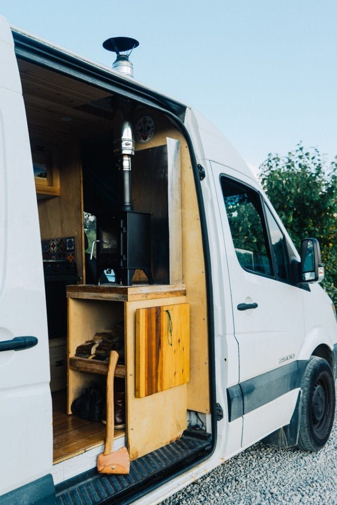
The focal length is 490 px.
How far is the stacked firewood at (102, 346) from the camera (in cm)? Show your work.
Opposite edges: (75, 349), (124, 349)
Actual size across the view ≈ 34.0 cm
Apparent size = 124 − 75 = 49 px
Depth = focal length × actual size / apparent size = 490 × 34.0 / 49 = 340.0 cm
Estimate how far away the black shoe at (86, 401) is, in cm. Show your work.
Opposite edges: (87, 387), (84, 419)
Actual size across the view ≈ 20.9 cm
Apparent size = √((87 − 84)² + (419 − 387)²) = 32 px
Depth = focal length × actual size / apparent size = 490 × 20.9 / 32 = 320.0 cm
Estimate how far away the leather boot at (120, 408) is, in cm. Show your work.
Opposite edges: (119, 392), (119, 429)
Actual size across the view ≈ 23.6 cm
Apparent size = 429 − 392 = 37 px
Depth = focal length × actual size / apparent size = 490 × 23.6 / 37 = 312.5 cm
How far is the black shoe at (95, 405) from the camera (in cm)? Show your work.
Opposite edges: (97, 390), (95, 422)
Actual size across the view ≈ 21.1 cm
Apparent size = √((97 − 95)² + (422 − 390)²) = 32 px
Depth = focal length × actual size / apparent size = 490 × 21.1 / 32 = 323.1 cm
